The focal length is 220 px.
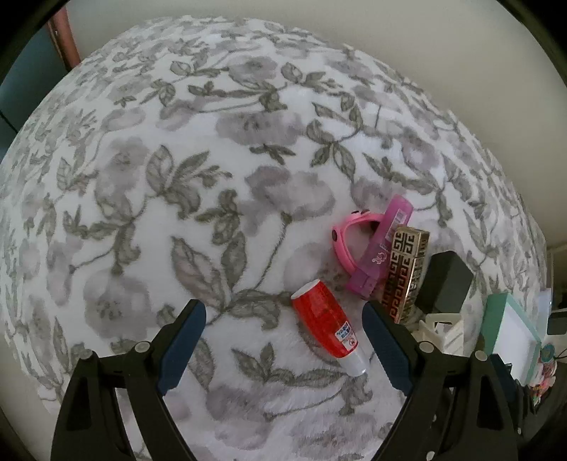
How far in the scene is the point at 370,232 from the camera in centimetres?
16.4

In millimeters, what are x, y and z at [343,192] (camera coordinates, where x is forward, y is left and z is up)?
(169, -49, 42)

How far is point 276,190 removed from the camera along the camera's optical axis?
161 mm

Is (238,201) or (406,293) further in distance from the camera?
(238,201)

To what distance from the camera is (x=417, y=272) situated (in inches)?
4.69

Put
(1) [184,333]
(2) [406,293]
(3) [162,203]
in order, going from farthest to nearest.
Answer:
(3) [162,203], (2) [406,293], (1) [184,333]

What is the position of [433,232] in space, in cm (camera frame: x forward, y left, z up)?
(17.4, -14.6, 1.1)

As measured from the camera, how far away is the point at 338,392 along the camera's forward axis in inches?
5.21

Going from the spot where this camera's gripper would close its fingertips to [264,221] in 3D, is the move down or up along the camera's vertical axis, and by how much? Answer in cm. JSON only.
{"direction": "up", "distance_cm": 5.1}

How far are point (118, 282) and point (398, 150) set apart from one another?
27.8 centimetres

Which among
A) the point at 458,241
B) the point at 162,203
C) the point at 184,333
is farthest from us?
the point at 458,241

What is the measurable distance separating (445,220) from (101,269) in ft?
1.05

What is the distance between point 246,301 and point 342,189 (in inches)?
4.50

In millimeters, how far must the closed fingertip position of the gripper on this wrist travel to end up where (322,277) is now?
36

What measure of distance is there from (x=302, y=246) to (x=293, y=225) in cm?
1.7

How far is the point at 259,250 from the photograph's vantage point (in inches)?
5.89

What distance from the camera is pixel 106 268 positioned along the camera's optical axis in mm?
129

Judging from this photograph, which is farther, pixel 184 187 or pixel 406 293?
pixel 184 187

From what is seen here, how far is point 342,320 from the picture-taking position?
0.13 meters

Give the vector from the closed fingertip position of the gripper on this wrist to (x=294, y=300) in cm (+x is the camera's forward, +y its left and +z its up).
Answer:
(0.1, -0.7, 0.0)

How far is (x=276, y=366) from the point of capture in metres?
0.13

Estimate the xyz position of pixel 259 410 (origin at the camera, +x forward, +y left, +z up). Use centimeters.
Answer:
(12.2, 1.7, -12.0)

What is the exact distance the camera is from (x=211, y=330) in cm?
13.2

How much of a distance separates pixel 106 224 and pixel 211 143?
113 mm

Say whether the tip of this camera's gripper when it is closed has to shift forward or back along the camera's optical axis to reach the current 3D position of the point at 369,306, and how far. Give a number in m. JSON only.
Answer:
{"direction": "back", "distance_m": 0.027}

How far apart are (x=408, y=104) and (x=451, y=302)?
0.851 feet

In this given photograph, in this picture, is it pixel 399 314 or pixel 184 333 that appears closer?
pixel 184 333
